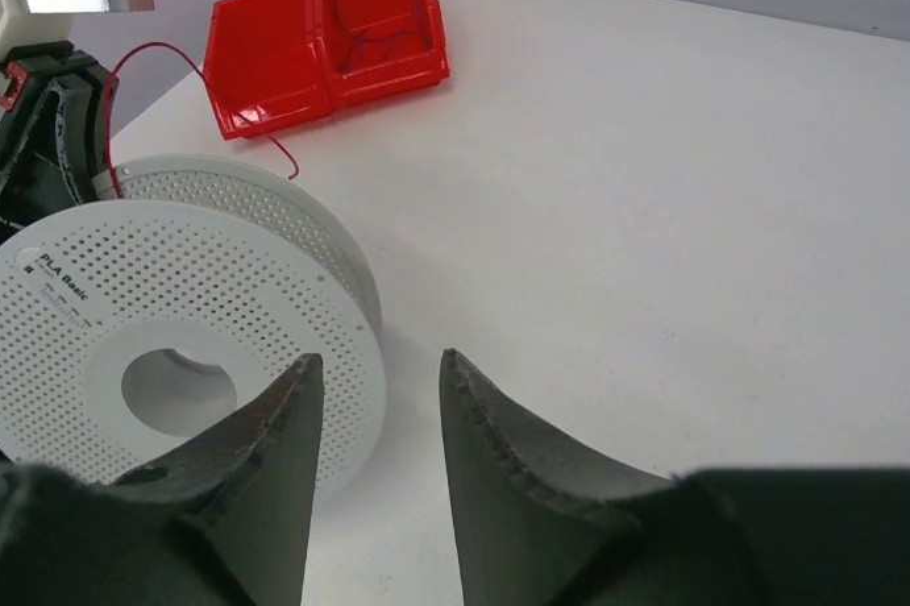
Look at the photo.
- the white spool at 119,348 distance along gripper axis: 57 mm
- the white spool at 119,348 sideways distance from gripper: Left: 115 mm
